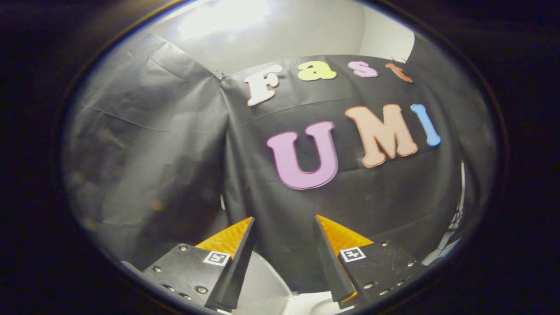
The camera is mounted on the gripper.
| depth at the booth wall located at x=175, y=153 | 0.40 metres |
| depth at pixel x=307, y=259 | 0.50 metres |
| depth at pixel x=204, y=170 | 0.49 metres |
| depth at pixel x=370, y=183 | 0.52 metres |
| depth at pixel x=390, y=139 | 0.52 metres |
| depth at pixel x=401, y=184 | 0.47 metres |
